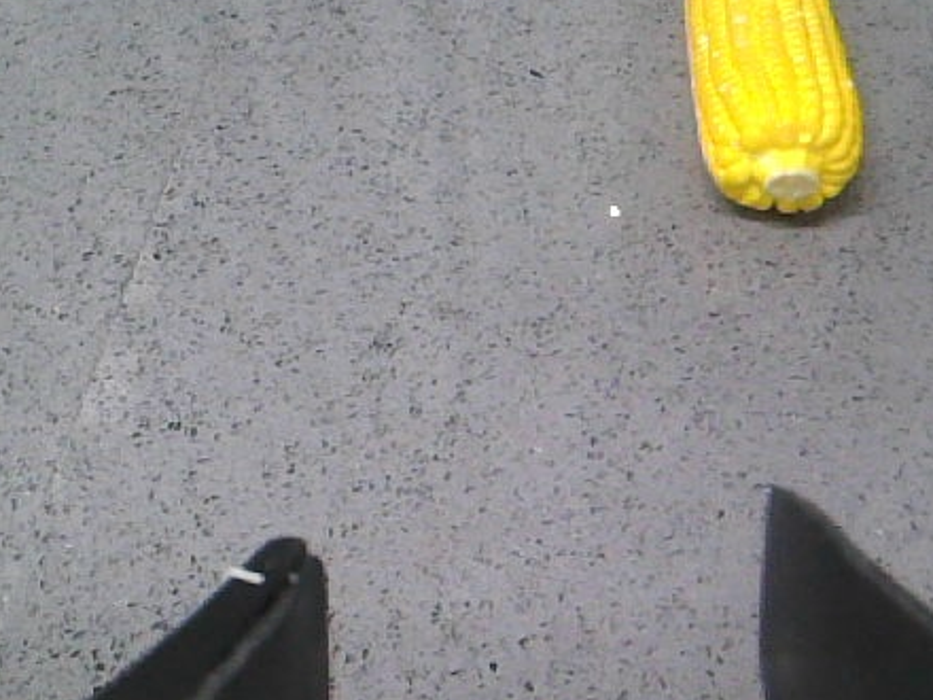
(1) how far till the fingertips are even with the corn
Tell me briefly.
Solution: 0.252m in the pointing direction.
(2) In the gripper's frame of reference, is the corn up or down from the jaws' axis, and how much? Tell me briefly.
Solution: About 0.037m up.
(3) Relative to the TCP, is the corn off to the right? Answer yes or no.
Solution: yes
